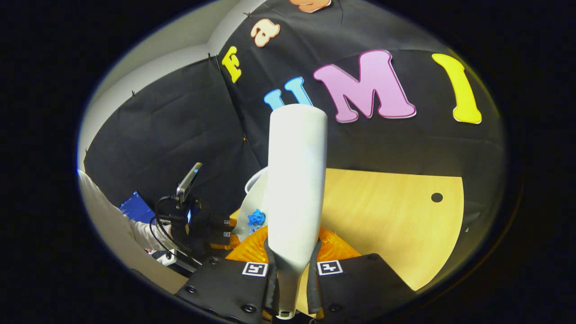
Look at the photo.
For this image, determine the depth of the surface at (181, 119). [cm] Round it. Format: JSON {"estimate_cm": 75}
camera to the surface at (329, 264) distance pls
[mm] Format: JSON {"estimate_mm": 63}
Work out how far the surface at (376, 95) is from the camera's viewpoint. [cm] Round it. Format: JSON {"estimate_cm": 37}
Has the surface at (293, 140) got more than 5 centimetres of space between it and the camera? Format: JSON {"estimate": true}
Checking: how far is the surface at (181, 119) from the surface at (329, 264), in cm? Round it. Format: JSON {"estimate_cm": 113}
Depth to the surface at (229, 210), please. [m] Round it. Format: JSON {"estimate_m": 1.04}
